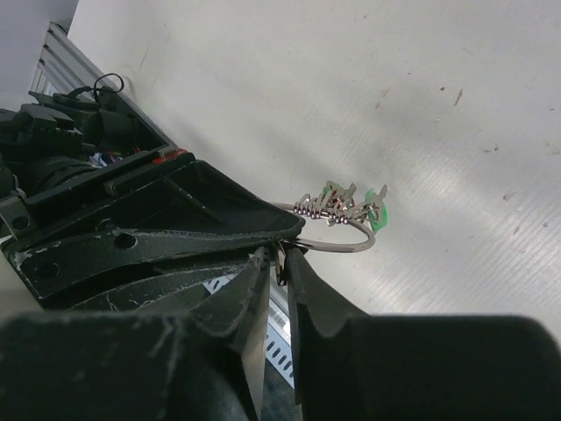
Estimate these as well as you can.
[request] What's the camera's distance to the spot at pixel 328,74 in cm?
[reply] 37 cm
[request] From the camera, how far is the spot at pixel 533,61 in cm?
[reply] 28 cm
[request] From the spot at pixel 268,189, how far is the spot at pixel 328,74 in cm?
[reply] 15 cm
